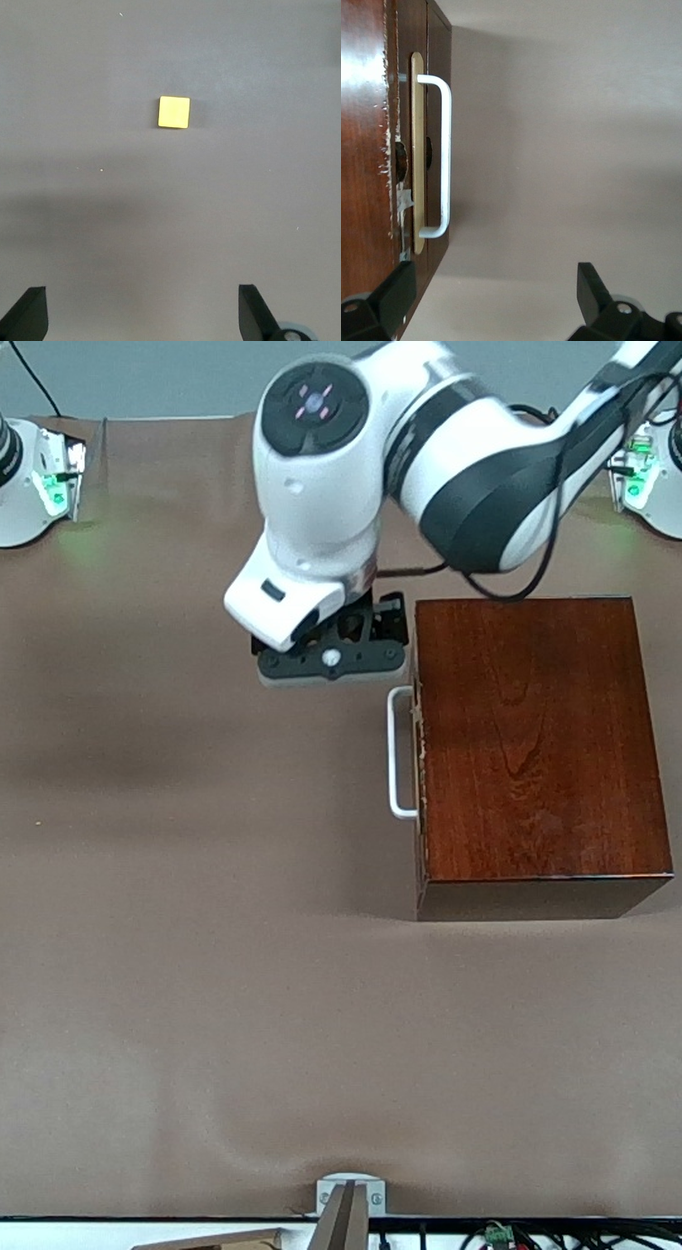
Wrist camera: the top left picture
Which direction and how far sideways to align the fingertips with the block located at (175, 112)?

Right 33 millimeters

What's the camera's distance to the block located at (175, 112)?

549 millimeters

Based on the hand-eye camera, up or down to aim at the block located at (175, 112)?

Up

